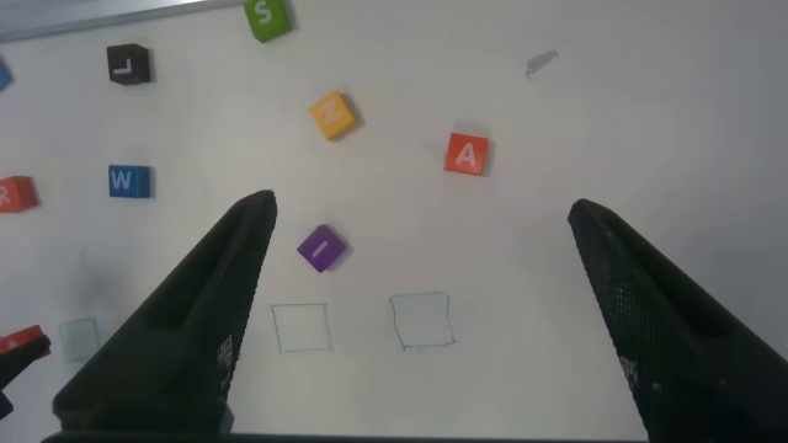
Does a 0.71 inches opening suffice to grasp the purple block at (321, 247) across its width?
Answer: No
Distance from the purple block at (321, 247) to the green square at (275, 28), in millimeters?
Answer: That's roughly 186 millimeters.
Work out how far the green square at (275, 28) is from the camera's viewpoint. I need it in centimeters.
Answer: Depth: 33.0 centimeters.
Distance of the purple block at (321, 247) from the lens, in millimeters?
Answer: Estimated at 339 millimeters.
